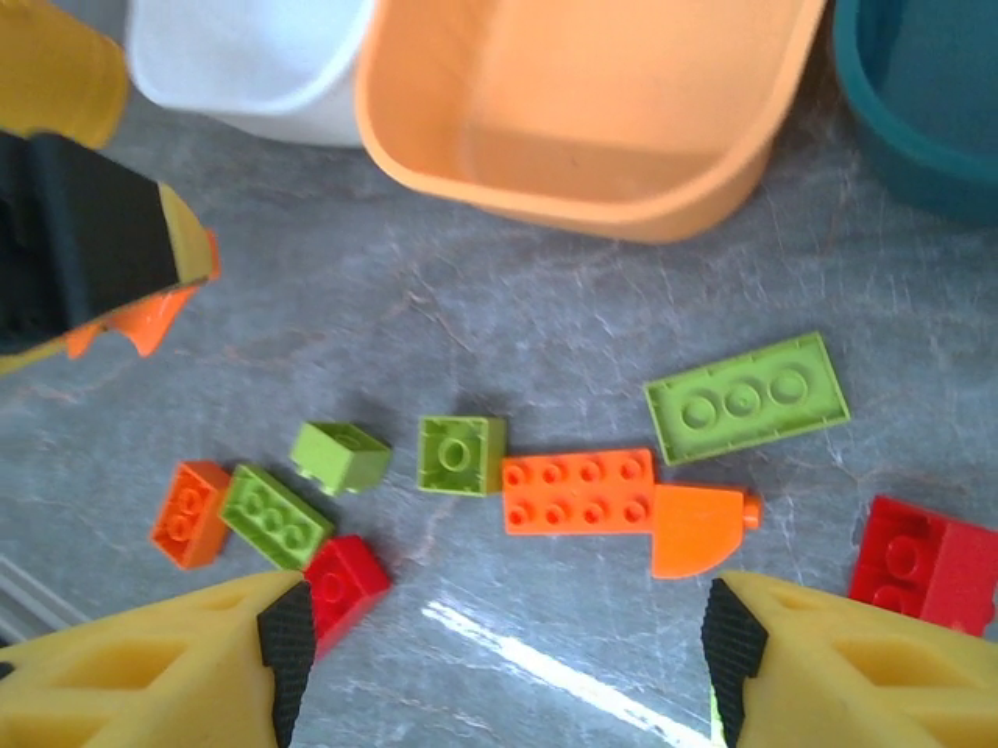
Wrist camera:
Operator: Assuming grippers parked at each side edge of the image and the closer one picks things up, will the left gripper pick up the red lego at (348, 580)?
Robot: yes
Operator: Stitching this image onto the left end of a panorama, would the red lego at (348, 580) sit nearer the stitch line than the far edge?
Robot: no
